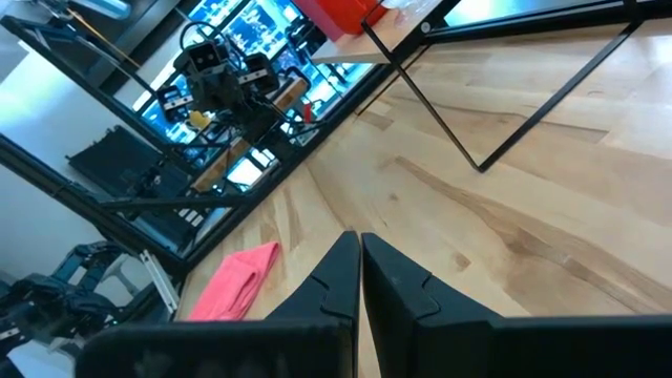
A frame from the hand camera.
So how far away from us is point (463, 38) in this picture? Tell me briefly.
The distance between the lens and point (463, 38) is 58.3cm.
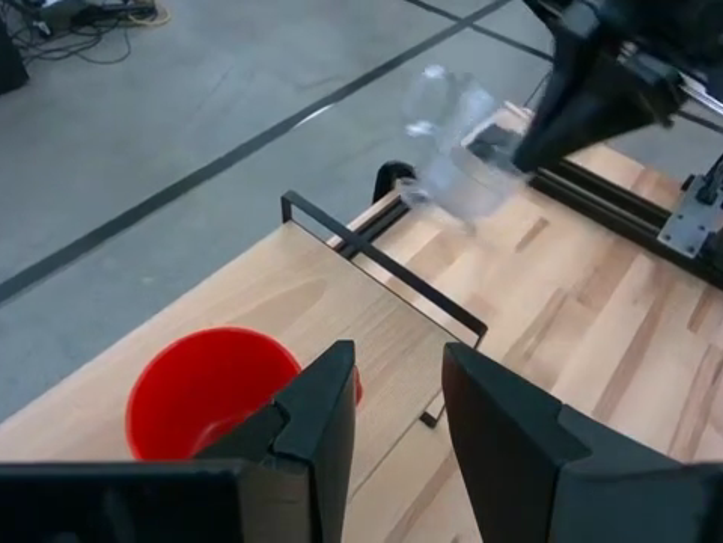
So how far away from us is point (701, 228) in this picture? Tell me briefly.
The distance between the lens and point (701, 228) is 66.8cm.
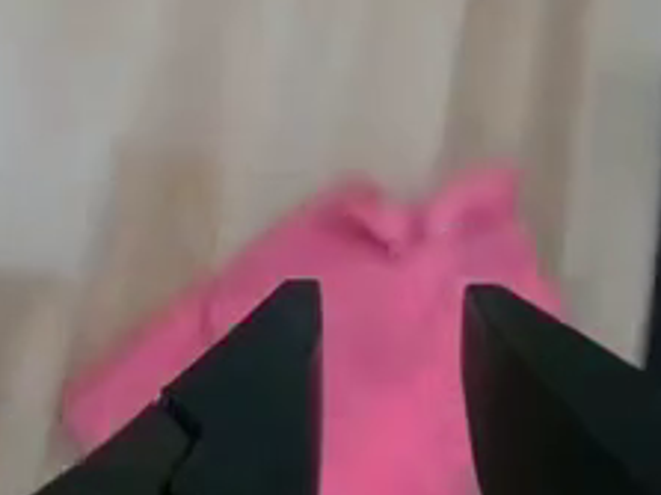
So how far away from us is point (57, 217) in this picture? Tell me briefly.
The distance between the lens and point (57, 217) is 30.7cm.
